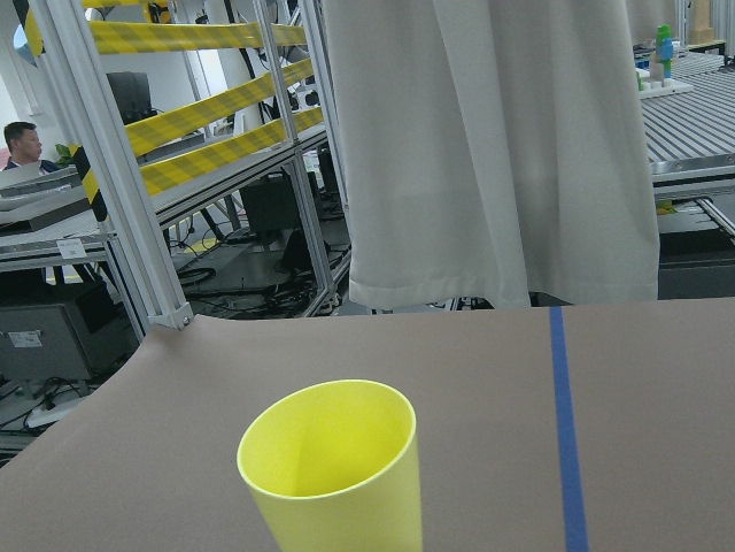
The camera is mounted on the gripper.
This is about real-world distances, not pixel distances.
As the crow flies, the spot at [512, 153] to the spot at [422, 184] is 0.182 m.
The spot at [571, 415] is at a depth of 0.336 m.
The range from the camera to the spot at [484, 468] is 0.310 m.
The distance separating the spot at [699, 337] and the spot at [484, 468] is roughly 0.199 m.
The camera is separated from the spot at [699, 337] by 0.384 m.
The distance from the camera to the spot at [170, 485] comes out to 0.351 m.
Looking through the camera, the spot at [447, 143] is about 1.027 m away.
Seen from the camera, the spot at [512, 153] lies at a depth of 1.015 m.
